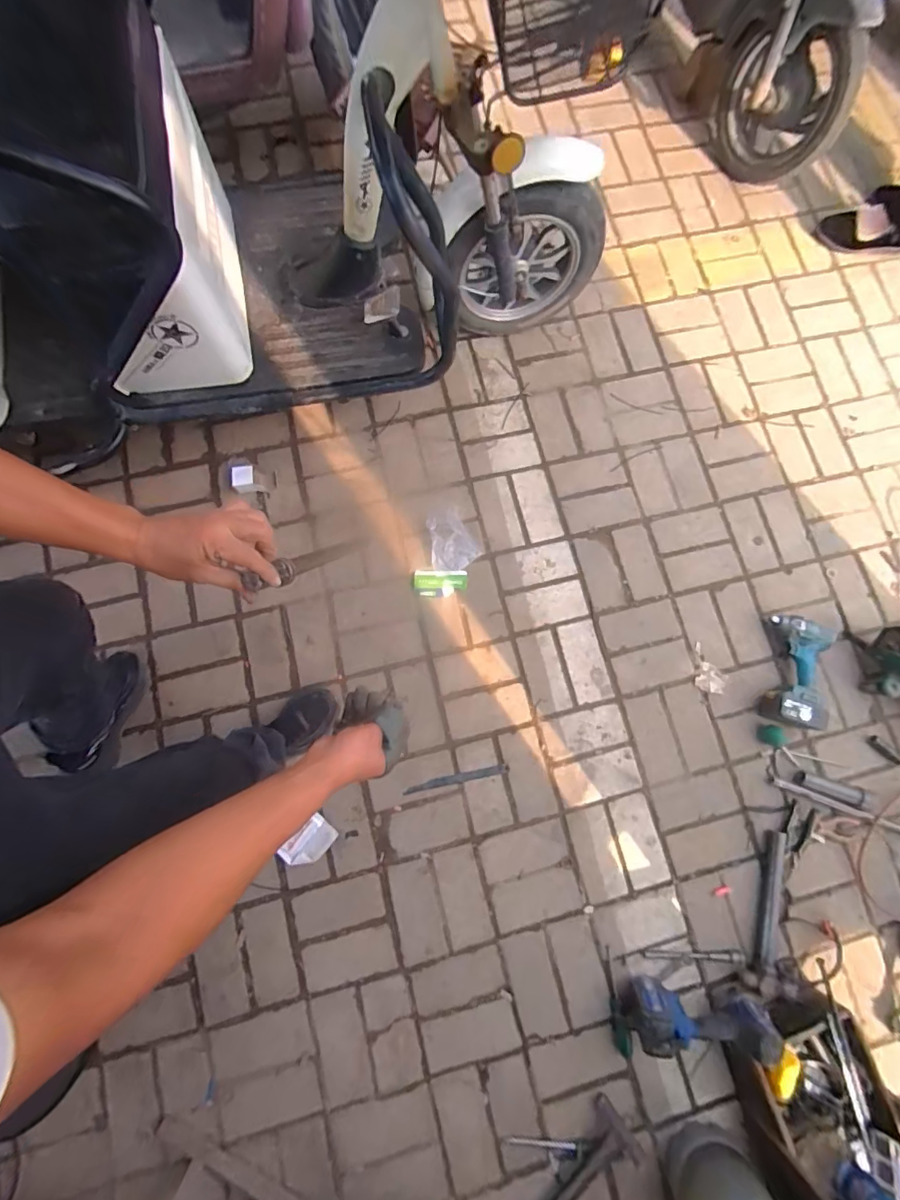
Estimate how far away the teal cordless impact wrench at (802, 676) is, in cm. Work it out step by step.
Edge pixels: (800, 616), (788, 726)
True size parallel to the image plane ≈ 25.4 cm
Size in the image = √((800 − 788)² + (726 − 616)²) = 111 px
Focal length ≈ 480 px
Depth = focal length × true size / size in the image = 480 × 25.4 / 111 = 109.8 cm
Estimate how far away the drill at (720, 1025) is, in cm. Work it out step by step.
Edge pixels: (617, 1009), (783, 1041)
True size parallel to the image plane ≈ 32.0 cm
Size in the image = √((783 − 617)² + (1041 − 1009)²) = 169 px
Depth = focal length × true size / size in the image = 480 × 32.0 / 169 = 90.9 cm
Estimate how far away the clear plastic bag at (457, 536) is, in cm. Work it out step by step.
Edge pixels: (448, 508), (448, 571)
True size parallel to the image plane ≈ 15.2 cm
Size in the image = 571 − 508 = 63 px
Depth = focal length × true size / size in the image = 480 × 15.2 / 63 = 115.8 cm
